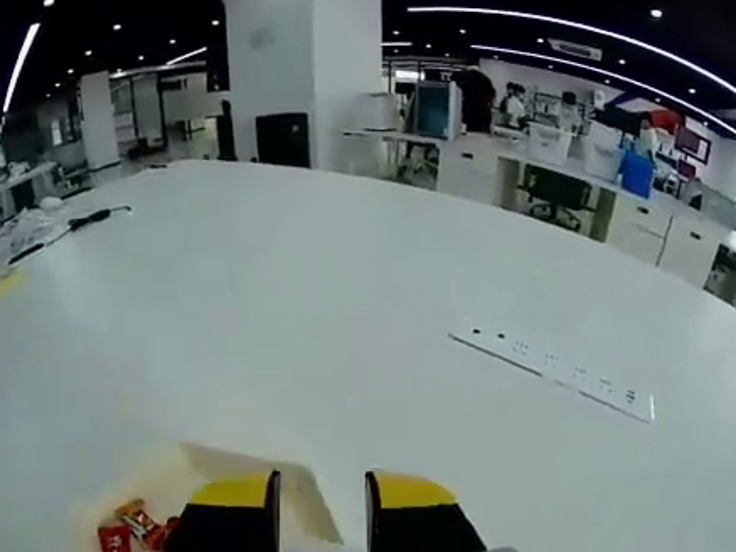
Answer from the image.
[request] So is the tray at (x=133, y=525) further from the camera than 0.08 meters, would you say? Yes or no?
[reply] yes
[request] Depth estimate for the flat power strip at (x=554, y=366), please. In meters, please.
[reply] 0.389 meters
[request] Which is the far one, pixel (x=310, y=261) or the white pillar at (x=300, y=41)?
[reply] the white pillar at (x=300, y=41)
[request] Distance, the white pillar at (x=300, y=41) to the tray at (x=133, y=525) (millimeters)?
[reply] 3039 millimeters
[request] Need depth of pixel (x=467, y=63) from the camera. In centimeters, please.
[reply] 620.5 centimeters
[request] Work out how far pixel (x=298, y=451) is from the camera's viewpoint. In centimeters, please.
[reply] 27.7 centimeters
